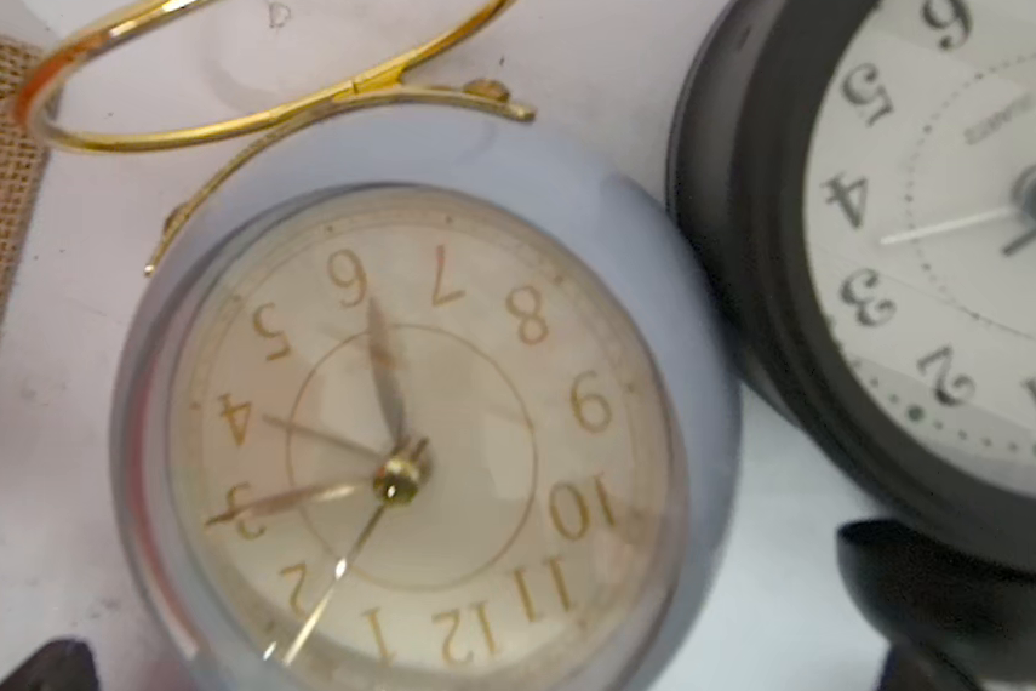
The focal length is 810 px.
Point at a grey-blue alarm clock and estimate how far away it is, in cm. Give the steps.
Pixel: (424, 392)
Edges: (113, 477), (678, 235)
Size in the image = √((678 - 113)² + (477 - 235)²) = 615 px
Real size ≈ 7.8 cm
Depth = focal length × real size / size in the image = 810 × 7.8 / 615 = 10.3 cm
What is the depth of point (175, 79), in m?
0.150
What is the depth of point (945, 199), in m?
0.095
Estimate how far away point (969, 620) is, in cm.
10.6
